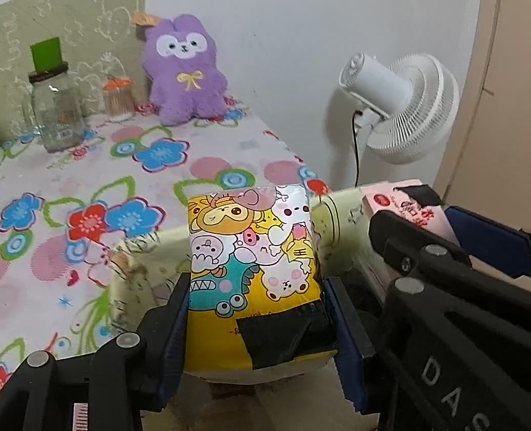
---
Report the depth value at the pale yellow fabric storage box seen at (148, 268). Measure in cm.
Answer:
17.5 centimeters
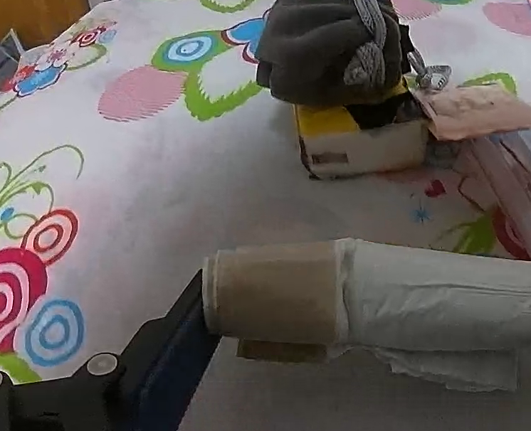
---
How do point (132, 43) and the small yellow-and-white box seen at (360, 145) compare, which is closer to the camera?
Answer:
the small yellow-and-white box seen at (360, 145)
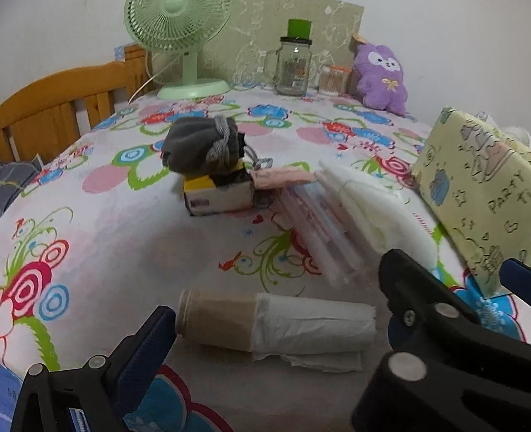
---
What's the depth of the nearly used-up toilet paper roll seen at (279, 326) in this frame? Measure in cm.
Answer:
10.1 centimeters
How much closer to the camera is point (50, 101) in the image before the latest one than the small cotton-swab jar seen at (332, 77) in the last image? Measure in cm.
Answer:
29.0 centimeters
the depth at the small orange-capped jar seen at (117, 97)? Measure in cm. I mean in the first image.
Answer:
48.2 centimeters
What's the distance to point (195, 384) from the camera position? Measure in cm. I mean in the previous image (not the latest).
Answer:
9.7 centimeters
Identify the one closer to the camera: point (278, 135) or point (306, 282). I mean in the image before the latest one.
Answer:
point (306, 282)
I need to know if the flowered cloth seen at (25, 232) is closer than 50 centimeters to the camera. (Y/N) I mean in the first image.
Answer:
Y
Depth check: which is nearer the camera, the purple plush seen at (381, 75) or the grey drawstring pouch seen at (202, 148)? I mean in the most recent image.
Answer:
the grey drawstring pouch
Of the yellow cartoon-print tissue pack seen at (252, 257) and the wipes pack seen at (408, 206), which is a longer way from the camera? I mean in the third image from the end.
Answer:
the wipes pack
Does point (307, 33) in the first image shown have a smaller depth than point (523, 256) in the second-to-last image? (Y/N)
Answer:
N
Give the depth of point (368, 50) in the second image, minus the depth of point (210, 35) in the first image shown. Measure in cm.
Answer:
-41.6 centimeters
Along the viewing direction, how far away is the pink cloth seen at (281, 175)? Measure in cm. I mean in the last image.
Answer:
16.9 centimeters
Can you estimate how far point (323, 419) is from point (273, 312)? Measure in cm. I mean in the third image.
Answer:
5.6 centimeters
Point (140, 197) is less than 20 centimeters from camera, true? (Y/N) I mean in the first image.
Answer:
N
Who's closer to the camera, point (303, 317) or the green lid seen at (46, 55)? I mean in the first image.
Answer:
point (303, 317)
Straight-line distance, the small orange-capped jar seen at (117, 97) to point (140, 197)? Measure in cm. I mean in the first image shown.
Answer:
25.5 centimeters
